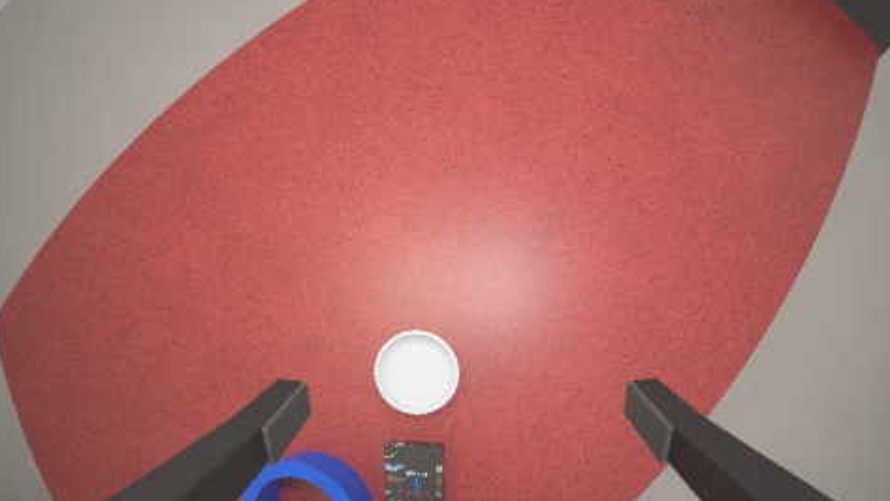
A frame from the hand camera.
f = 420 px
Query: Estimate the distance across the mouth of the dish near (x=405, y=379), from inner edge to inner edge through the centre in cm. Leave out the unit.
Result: 6.3
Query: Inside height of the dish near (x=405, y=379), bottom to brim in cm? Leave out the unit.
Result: 1.0
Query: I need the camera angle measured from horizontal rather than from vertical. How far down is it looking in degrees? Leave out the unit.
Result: 74
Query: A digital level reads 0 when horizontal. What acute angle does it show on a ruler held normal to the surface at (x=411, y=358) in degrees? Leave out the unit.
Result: 90
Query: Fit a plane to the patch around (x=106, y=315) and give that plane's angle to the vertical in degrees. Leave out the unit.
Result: 90
